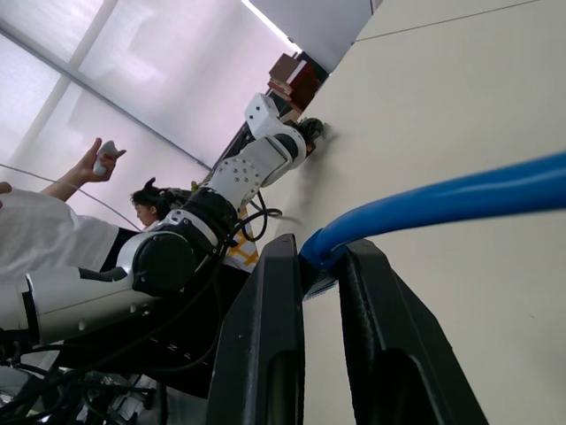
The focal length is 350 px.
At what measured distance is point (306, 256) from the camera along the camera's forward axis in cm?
8.4

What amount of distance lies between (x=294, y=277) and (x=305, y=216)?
0.387 m

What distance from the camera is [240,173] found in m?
0.417

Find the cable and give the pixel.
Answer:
(441, 205)

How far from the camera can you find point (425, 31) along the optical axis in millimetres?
447

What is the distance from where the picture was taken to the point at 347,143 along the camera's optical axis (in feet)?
1.536

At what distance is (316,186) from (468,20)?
0.837ft

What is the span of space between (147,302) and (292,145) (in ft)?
0.858

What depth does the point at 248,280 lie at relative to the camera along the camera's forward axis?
0.076m

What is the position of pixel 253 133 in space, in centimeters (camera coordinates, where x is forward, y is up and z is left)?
(50.0, 11.2, 3.7)

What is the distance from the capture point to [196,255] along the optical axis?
357mm

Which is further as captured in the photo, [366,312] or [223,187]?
[223,187]

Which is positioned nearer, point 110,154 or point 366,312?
point 366,312

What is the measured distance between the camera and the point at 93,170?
3.120 feet

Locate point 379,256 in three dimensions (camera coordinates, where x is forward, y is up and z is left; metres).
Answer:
(0.077, -0.010, -0.022)

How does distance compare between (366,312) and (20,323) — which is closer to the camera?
(366,312)

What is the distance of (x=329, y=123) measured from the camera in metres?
0.550

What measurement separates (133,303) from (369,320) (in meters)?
0.317
